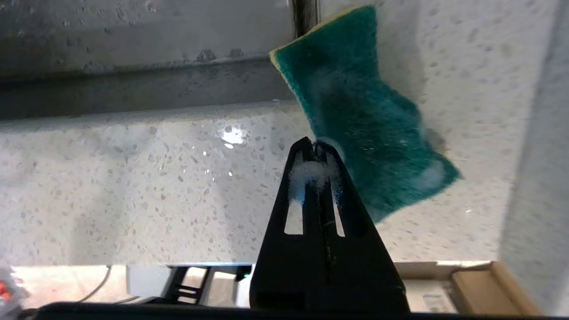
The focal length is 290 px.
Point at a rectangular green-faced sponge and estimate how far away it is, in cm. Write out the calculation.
Position in the image: (359, 110)
Opposite edges: (319, 140), (403, 96)
Size in the image = sqrt((403 - 319)^2 + (140 - 96)^2) = 95 px
True size ≈ 4.4 cm
Depth = focal length * true size / size in the image = 290 * 4.4 / 95 = 13.4 cm
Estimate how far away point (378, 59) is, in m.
0.128
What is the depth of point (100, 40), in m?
0.359
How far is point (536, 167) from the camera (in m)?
0.132
